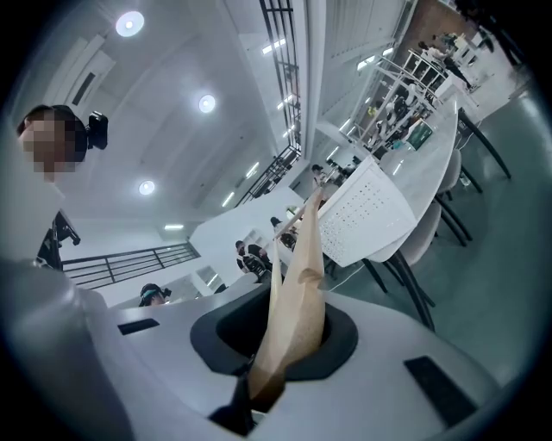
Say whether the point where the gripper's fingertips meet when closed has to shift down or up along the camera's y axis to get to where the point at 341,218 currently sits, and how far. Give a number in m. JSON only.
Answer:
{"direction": "up", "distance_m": 0.054}

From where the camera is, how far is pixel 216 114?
3849 mm

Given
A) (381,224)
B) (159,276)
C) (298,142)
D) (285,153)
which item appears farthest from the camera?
(285,153)

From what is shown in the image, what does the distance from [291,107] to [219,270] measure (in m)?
5.946

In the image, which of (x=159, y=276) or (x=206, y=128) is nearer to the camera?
(x=159, y=276)

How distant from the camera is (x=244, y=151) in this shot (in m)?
6.257

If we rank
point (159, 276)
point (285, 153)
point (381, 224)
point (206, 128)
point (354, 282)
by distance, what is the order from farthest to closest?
point (285, 153), point (206, 128), point (159, 276), point (354, 282), point (381, 224)

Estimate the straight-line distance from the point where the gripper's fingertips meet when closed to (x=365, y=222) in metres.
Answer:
0.344

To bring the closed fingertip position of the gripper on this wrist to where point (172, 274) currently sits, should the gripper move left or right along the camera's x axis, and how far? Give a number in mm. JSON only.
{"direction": "left", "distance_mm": 2952}

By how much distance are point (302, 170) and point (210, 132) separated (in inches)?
156.63

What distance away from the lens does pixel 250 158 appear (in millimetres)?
6836

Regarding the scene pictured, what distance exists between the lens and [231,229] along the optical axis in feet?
13.592

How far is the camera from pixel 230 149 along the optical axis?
18.227ft

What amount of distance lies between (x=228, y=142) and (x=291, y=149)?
9.544 feet

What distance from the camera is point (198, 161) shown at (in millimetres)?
4666

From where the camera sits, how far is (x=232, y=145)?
18.011ft

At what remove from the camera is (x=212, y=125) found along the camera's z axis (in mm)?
4031

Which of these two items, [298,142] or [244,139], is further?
[244,139]

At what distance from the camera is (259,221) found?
3997 mm

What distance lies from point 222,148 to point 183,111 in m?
2.388

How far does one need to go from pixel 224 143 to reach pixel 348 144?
4.897m

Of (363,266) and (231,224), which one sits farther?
(231,224)

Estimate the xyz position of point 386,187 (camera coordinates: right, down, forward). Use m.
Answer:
(0.269, -0.077, 0.256)

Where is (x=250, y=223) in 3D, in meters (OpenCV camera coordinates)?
(-0.802, 0.148, 4.041)

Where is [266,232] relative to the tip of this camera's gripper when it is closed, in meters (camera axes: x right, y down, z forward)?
(-0.270, 0.377, 3.807)

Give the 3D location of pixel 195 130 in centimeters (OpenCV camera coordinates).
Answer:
(-287.4, -315.4, 367.6)

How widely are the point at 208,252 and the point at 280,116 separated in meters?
6.361
